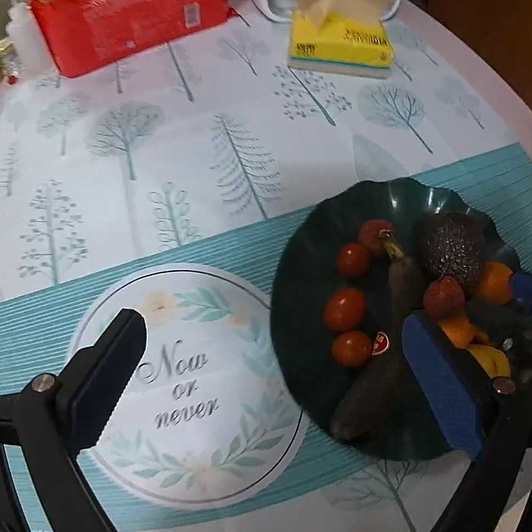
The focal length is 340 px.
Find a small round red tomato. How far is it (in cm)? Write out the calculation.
Position in the image: (346, 306)
Edge pixels: (337, 331), (351, 287)
Apparent span = √((351 − 337)² + (331 − 287)²) = 46 px
True span ≈ 3.4 cm
Distance from the camera = focal length × true span / apparent span = 340 × 3.4 / 46 = 25.1 cm
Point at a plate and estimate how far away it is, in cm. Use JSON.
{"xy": [204, 426], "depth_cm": 21.1}
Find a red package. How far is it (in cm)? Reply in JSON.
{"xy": [101, 21], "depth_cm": 34.3}
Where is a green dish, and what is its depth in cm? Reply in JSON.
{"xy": [306, 276], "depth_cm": 25.4}
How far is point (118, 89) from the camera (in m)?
0.385
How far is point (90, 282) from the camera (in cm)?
26.1
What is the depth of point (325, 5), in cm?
34.3
